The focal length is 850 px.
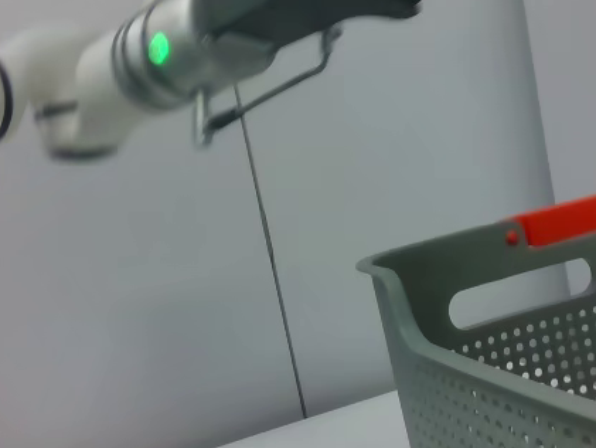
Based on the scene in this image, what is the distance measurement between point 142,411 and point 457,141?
0.433 meters

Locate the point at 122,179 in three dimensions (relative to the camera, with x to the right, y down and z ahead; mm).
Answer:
(-168, -43, 823)

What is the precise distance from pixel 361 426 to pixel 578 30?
433 mm

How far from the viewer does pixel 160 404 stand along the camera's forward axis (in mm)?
856

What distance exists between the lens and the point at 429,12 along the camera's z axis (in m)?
0.895

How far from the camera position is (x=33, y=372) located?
81.8 centimetres

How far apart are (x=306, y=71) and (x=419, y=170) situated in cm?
16.2

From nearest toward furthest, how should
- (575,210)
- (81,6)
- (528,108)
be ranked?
(575,210) → (81,6) → (528,108)

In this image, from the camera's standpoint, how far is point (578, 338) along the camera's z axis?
0.591 meters

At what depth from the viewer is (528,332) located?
1.910 feet

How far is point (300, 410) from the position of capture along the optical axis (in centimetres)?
90.0

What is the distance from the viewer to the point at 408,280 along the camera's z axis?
1.776 feet

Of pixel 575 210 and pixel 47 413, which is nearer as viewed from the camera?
pixel 575 210

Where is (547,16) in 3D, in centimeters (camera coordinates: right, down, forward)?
(25.1, -20.9, 87.1)

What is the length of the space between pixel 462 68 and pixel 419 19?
0.232 feet

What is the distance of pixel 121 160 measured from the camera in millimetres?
820

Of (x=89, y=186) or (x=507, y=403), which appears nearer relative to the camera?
(x=507, y=403)

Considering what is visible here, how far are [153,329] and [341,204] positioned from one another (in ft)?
0.755

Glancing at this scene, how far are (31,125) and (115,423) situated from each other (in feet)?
0.974

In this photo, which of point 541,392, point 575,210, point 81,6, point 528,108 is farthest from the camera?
point 528,108

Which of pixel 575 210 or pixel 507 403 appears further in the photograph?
pixel 575 210

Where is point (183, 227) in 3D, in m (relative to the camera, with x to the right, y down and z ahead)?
(-0.113, 0.004, 0.845)

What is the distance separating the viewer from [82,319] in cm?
82.6
